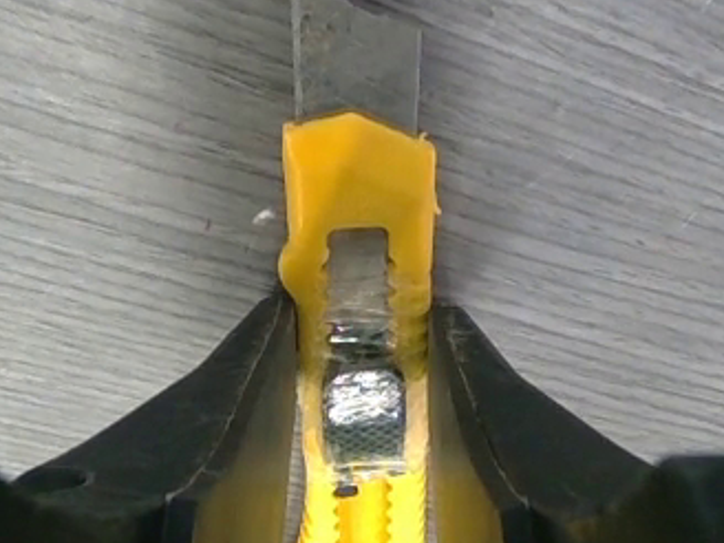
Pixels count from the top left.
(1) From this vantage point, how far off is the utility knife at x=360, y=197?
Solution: 12.9 cm
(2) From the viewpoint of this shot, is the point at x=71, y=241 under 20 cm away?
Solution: yes
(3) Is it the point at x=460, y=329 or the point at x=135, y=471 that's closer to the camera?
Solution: the point at x=135, y=471
